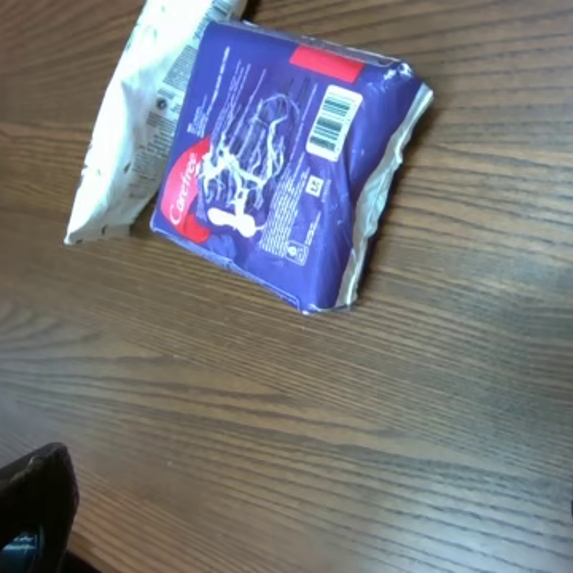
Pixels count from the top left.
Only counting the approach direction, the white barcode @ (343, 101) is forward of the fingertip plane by 18.4 cm.
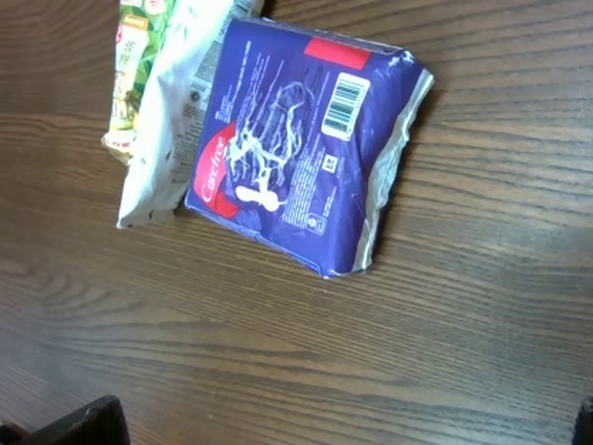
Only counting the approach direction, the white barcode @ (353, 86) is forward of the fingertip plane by 18.4 cm.
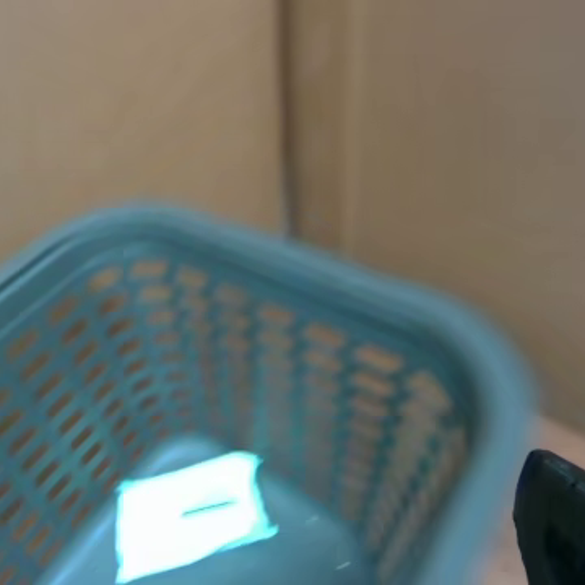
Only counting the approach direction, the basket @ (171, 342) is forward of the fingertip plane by 28.6 cm.
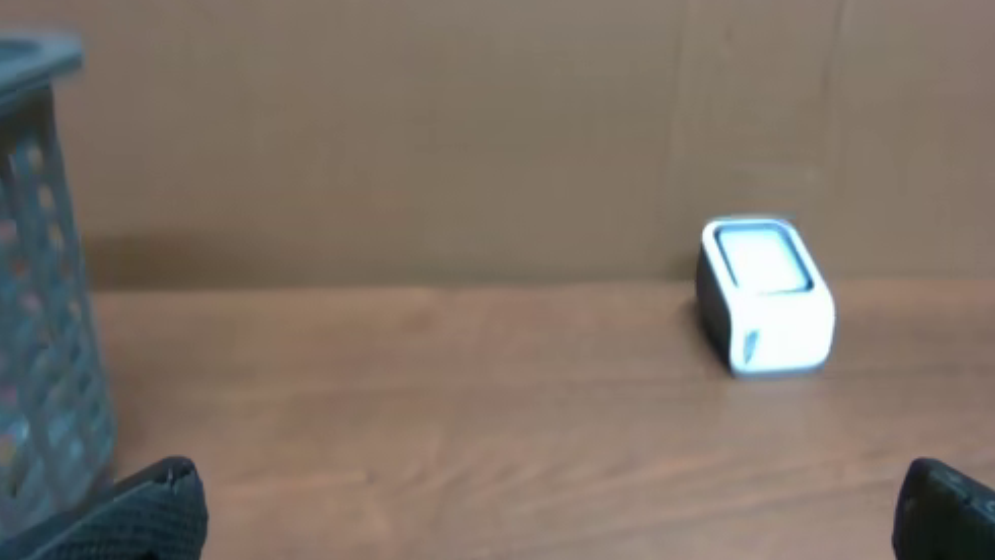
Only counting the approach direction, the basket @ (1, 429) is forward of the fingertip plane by 16.8 cm.
